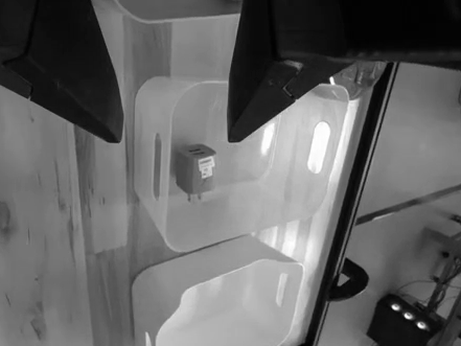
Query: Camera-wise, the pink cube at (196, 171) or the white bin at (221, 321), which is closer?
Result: The pink cube.
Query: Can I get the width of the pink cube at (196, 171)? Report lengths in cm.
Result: 4.2 centimeters.
